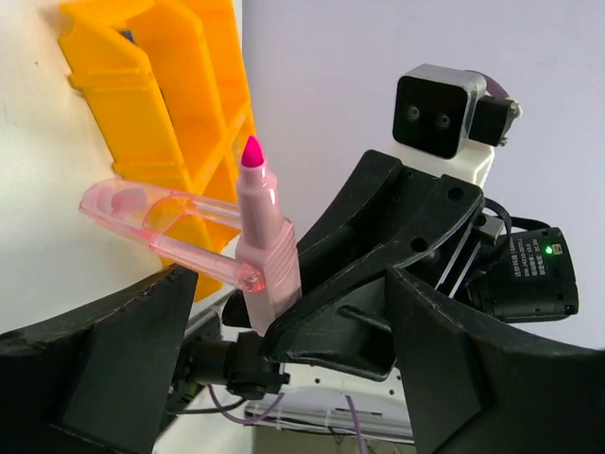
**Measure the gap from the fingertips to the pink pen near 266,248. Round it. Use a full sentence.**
Right now, the pink pen near 266,248 is 0.03 metres from the gripper tips.

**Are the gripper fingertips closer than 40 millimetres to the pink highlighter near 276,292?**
Yes.

